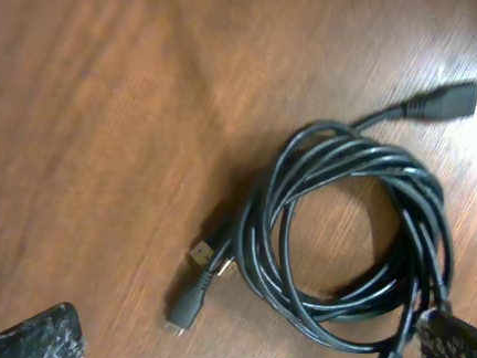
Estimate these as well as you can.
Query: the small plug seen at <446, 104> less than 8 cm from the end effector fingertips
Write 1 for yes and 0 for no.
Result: 0
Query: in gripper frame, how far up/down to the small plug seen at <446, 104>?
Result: 3.0 cm up
